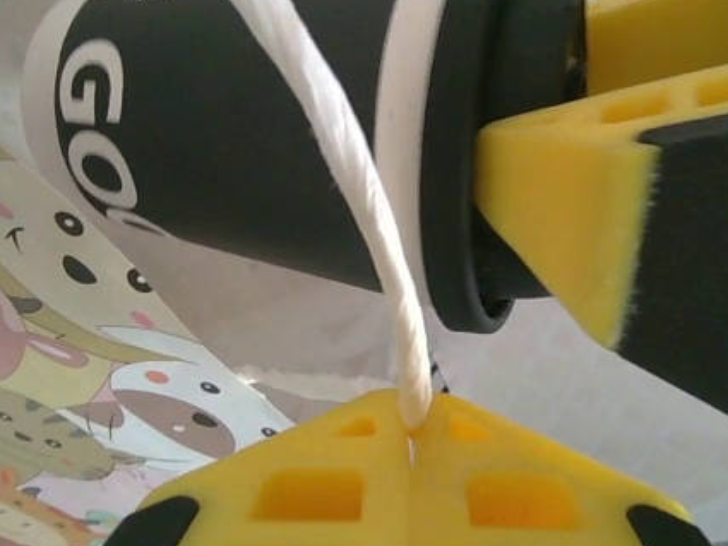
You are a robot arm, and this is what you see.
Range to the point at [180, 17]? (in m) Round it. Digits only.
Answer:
0.14
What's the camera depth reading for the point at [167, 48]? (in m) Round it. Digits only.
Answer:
0.14
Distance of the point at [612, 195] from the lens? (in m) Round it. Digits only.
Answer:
0.09
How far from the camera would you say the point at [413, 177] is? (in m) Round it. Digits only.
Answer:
0.11
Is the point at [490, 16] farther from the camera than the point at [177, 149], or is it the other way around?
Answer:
point at [177, 149]
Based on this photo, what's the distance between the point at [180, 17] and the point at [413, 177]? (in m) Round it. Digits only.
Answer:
0.07
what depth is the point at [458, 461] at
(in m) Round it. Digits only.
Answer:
0.07
